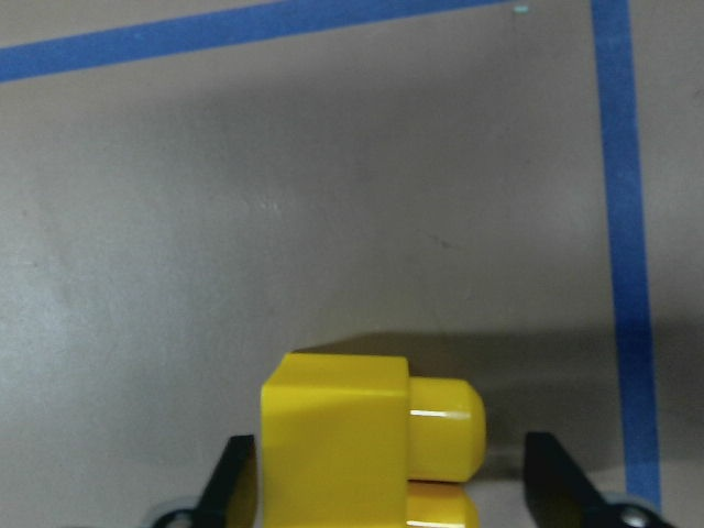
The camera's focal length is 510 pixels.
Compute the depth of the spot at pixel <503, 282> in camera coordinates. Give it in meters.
0.151 m from the camera.

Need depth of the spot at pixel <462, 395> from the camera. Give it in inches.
Somewhere near 5.3 in.

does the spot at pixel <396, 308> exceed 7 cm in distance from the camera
Yep.

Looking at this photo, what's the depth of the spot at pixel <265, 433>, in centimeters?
Maybe 12.8 cm.

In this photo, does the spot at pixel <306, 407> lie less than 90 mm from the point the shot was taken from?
Nope.

